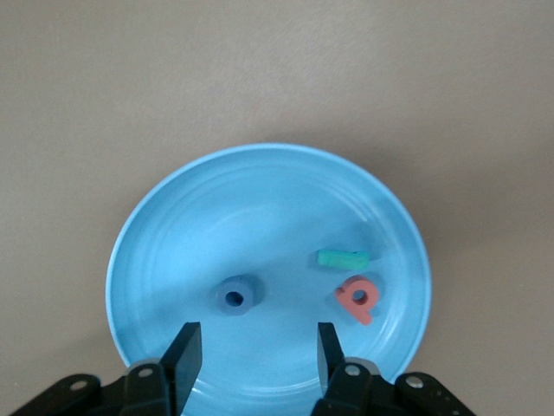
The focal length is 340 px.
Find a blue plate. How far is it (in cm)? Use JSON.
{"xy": [253, 210], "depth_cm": 21.2}
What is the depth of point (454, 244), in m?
0.228
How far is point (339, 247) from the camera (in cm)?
21.9
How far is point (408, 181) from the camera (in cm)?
21.7
